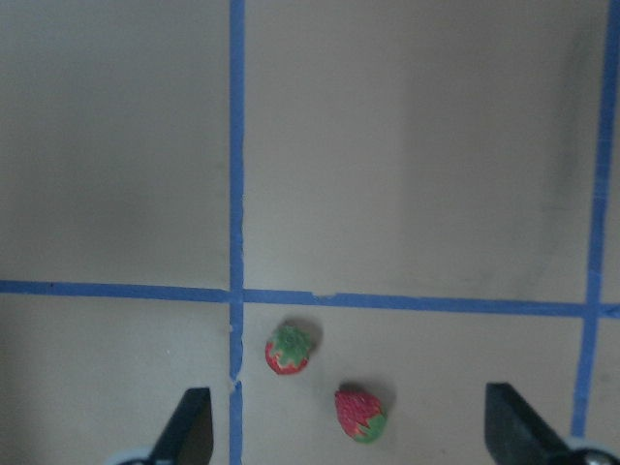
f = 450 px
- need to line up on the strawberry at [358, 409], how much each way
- 18 millimeters right and 72 millimeters down
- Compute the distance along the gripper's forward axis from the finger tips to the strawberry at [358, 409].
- 130 millimeters
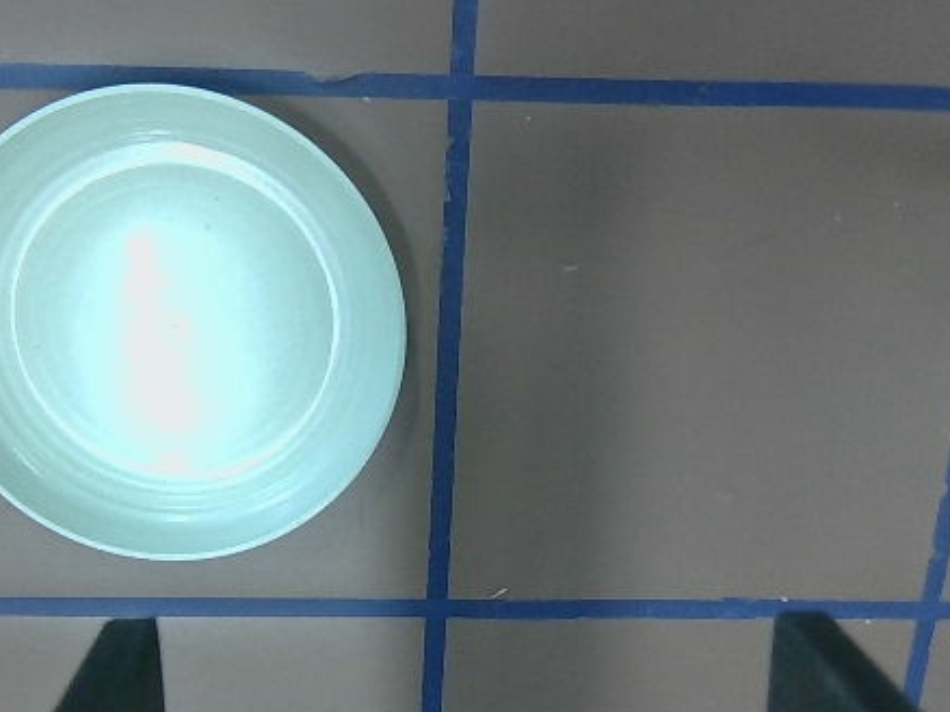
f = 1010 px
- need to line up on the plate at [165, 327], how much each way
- 113 millimeters left and 9 millimeters up
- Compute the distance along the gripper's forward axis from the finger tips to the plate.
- 273 millimeters
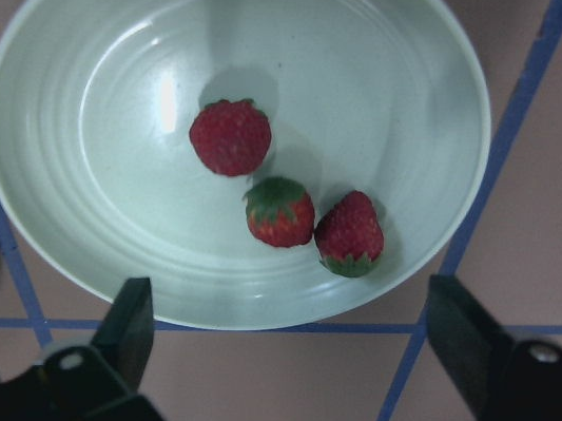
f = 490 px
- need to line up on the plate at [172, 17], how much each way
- 41 millimeters left and 87 millimeters up
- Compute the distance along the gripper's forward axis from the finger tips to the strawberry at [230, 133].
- 33 millimeters
